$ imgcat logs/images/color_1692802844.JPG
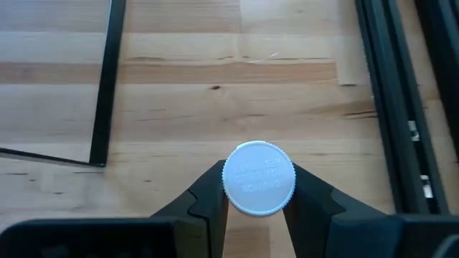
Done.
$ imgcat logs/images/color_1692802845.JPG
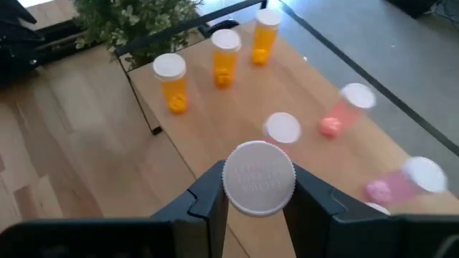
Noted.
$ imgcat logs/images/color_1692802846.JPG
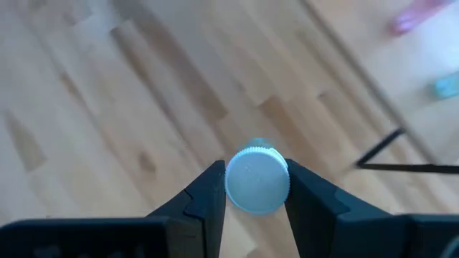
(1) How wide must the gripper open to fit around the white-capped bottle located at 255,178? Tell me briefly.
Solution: Approximately 1.1 inches.
